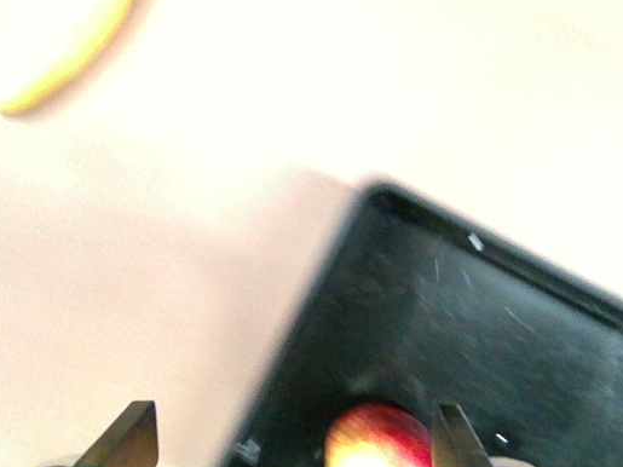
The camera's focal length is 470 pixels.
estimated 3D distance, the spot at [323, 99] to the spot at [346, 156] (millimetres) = 41
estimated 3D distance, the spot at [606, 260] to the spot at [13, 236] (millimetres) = 423
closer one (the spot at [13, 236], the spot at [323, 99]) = spot at [323, 99]
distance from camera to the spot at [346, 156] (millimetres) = 314
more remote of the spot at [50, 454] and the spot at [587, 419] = spot at [50, 454]
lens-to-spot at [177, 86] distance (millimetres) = 331
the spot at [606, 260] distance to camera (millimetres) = 290
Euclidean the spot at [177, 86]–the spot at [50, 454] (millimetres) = 307
